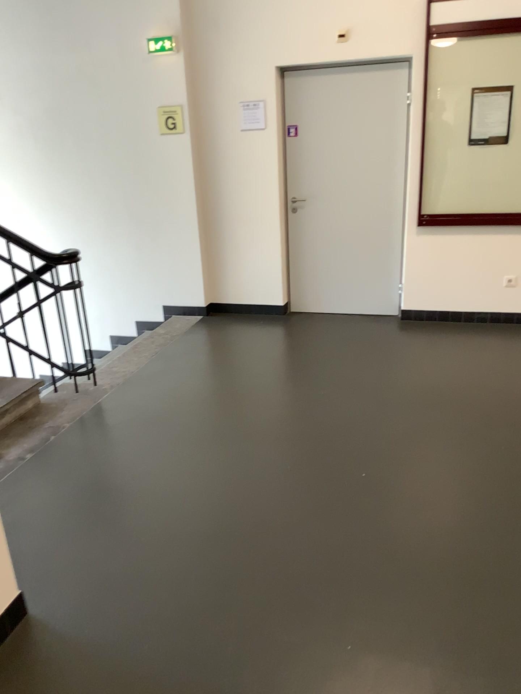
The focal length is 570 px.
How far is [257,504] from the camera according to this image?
8.37 feet

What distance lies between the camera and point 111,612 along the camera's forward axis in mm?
1997

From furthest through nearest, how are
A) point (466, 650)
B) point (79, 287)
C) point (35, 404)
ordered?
point (79, 287) > point (35, 404) > point (466, 650)

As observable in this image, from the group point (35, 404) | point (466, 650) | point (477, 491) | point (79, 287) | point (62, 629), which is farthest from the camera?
point (79, 287)

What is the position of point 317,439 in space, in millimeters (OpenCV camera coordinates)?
(312, 535, 3080)

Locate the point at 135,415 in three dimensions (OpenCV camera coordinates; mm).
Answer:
(-746, 455, 3465)

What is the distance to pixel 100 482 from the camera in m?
2.76

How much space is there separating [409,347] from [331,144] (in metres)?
1.81

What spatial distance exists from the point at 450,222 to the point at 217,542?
3.29 metres

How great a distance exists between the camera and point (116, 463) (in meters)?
2.93

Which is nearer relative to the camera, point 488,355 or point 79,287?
point 79,287

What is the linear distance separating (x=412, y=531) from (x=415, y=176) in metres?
3.04

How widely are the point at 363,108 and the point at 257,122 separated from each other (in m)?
0.85

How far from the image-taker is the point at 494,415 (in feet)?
10.5

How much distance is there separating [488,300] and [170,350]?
259 centimetres

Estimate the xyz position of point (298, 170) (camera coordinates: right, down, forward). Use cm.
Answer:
(33, -143, 487)

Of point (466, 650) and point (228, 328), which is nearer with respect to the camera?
point (466, 650)

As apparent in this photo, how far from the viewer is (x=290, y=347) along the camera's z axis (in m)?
4.40

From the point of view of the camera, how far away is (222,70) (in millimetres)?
4848

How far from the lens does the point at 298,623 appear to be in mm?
1913

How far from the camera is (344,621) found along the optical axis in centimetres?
191

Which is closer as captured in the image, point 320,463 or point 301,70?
point 320,463

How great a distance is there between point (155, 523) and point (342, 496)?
83 cm
